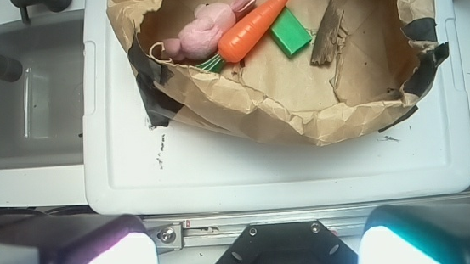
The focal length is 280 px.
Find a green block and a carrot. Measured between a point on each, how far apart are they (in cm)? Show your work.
Green block: pixel (291, 35), depth ≈ 28.7 cm
Carrot: pixel (255, 25), depth ≈ 27.5 cm
Gap across the image ≈ 3.7 cm
Depth gap = 28.7 - 27.5 = 1.2 cm
Total distance = sqrt(gap across the image^2 + depth gap^2) = sqrt(3.7^2 + 1.2^2) = 3.9 cm
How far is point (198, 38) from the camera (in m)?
0.266
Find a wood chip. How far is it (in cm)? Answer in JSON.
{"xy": [328, 35], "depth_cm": 28.3}
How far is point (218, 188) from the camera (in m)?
0.282
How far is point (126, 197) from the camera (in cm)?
28.3
